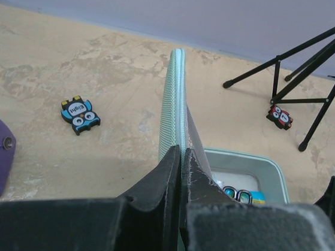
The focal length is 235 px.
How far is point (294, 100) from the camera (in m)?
0.60
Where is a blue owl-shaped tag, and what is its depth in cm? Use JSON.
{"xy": [80, 113], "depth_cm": 43.4}
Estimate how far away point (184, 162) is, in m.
0.12
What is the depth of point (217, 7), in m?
0.61
